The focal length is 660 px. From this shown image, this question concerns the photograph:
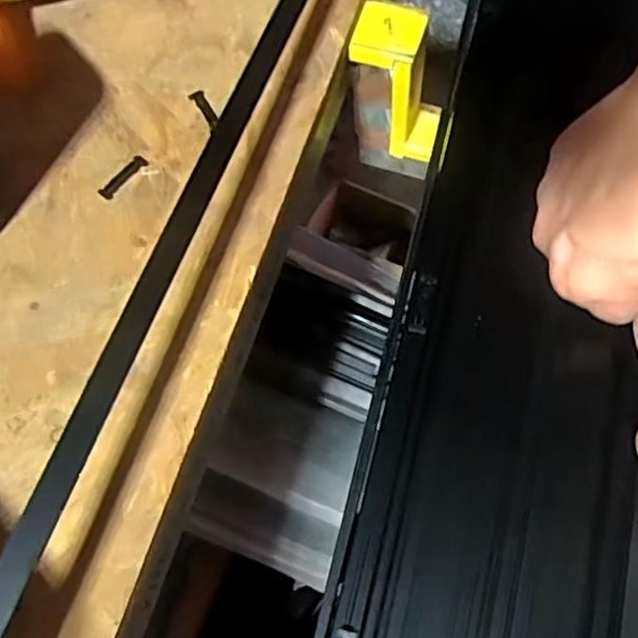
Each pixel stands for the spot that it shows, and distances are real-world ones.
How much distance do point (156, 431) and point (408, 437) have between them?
12.9 centimetres

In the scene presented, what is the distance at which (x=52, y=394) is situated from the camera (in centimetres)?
35.1

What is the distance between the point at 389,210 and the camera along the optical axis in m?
1.160

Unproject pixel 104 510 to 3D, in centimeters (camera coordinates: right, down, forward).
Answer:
(-10.7, 9.6, 33.2)

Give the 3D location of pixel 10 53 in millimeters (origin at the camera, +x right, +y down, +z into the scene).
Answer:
(-189, -162, 425)

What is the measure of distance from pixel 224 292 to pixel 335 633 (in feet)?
0.596

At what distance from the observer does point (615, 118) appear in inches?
10.45

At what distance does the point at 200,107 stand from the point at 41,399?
194mm

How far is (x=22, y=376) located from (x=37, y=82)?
187 millimetres

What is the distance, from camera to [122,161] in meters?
0.399

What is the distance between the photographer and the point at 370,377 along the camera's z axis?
765mm

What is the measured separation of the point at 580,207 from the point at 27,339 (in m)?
0.288

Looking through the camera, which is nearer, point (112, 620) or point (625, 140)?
point (625, 140)

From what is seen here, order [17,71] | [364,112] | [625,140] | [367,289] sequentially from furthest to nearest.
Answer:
[367,289]
[364,112]
[17,71]
[625,140]

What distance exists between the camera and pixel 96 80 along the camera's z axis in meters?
0.423

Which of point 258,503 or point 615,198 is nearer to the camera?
point 615,198

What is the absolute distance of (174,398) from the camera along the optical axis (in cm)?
34.7

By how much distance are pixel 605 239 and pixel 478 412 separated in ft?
0.368

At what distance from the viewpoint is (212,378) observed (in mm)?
350

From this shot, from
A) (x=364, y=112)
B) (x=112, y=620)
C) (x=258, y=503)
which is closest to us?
(x=112, y=620)

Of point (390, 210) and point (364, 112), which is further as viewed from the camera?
point (390, 210)

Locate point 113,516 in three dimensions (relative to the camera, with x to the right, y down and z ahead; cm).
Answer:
(-10.2, 9.8, 32.8)

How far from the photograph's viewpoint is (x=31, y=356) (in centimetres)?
36.1
